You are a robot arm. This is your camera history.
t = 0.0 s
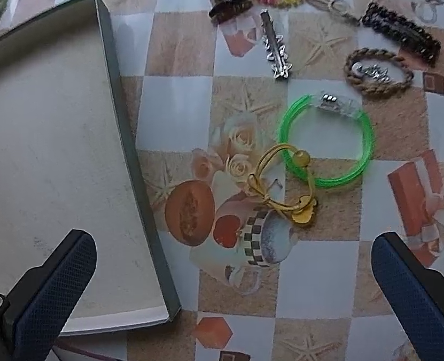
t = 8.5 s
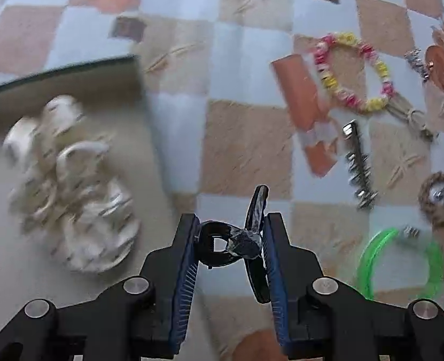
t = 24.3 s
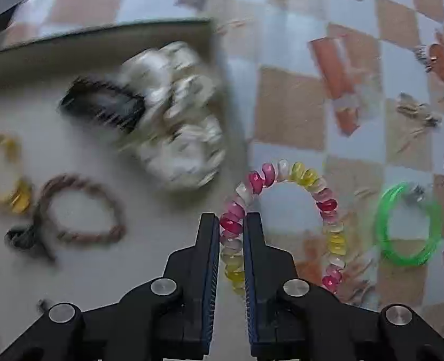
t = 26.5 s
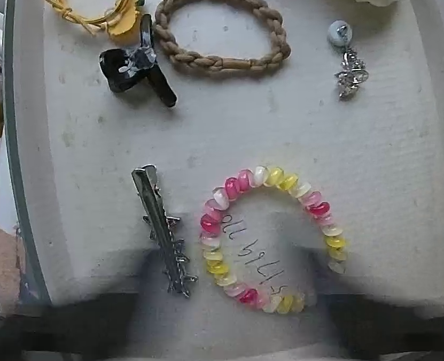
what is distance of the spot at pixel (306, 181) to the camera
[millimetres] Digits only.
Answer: 150
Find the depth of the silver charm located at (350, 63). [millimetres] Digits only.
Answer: 145
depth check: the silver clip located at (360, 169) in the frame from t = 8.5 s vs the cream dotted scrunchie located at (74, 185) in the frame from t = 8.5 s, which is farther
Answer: silver clip
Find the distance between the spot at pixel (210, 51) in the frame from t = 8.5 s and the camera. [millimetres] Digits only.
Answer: 233
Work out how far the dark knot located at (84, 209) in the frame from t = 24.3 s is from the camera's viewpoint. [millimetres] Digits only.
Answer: 217
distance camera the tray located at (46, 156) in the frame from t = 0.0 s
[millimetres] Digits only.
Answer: 281
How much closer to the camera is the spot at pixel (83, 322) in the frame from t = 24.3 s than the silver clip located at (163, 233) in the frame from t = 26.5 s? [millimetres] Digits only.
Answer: 77
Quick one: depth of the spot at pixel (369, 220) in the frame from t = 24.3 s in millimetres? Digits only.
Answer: 265
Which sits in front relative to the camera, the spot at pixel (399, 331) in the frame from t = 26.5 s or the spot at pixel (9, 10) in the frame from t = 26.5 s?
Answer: spot at pixel (399, 331) in the frame from t = 26.5 s
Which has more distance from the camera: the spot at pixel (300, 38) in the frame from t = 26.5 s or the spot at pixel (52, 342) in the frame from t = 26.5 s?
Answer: spot at pixel (300, 38) in the frame from t = 26.5 s
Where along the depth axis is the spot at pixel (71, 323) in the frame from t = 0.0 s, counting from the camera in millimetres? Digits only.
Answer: 261
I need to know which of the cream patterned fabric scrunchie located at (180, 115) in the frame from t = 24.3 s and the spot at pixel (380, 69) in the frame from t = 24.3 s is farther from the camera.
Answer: spot at pixel (380, 69) in the frame from t = 24.3 s
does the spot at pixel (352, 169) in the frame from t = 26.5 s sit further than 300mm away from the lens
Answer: nope
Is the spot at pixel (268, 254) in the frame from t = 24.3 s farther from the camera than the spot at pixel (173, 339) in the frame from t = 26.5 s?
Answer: nope
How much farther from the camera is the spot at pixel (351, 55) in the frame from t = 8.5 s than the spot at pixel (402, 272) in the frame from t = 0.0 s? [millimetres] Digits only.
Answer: 160
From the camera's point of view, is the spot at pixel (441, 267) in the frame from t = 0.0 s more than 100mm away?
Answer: yep
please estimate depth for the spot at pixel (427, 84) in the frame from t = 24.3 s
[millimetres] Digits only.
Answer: 298
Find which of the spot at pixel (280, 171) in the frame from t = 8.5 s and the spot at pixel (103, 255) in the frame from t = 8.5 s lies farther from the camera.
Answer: spot at pixel (280, 171) in the frame from t = 8.5 s
